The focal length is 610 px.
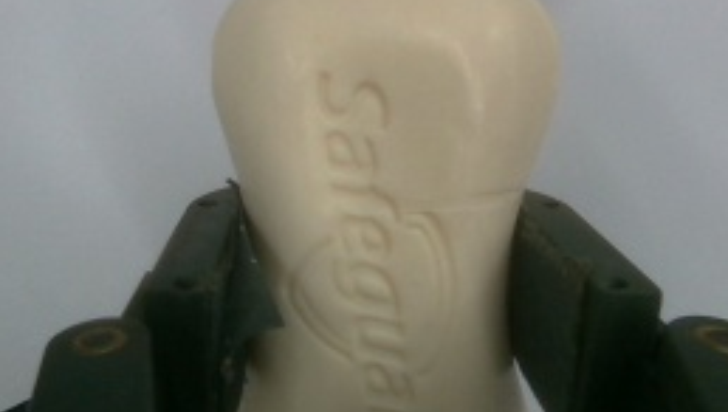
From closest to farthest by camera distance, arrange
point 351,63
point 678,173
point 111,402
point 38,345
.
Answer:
point 111,402 < point 351,63 < point 38,345 < point 678,173

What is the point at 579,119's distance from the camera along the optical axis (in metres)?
0.194

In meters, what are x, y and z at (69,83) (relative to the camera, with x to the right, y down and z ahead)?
(-0.084, -0.035, 0.168)

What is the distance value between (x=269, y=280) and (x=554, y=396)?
0.040 m

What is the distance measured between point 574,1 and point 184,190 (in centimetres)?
13.6

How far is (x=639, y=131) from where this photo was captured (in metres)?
0.197

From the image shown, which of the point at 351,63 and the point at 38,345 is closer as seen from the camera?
the point at 351,63

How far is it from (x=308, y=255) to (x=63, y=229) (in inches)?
4.31

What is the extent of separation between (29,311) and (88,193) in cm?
3.5

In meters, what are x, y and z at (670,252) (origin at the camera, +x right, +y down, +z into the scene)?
(0.092, 0.014, 0.193)

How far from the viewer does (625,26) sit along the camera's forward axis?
202mm

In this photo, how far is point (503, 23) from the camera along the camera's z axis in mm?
82

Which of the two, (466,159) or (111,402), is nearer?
(111,402)

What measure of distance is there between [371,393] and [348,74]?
43 mm

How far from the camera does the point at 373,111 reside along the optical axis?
0.263 feet

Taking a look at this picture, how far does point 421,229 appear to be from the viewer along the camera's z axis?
8.2cm

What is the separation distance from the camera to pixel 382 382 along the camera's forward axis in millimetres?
83

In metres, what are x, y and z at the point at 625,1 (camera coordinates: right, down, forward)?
(0.084, -0.066, 0.203)

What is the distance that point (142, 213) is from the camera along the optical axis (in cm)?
16.6

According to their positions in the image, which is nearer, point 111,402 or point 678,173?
point 111,402

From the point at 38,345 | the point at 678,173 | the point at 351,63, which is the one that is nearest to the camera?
the point at 351,63

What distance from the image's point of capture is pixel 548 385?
8.3 centimetres

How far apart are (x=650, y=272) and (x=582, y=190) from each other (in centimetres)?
3.2
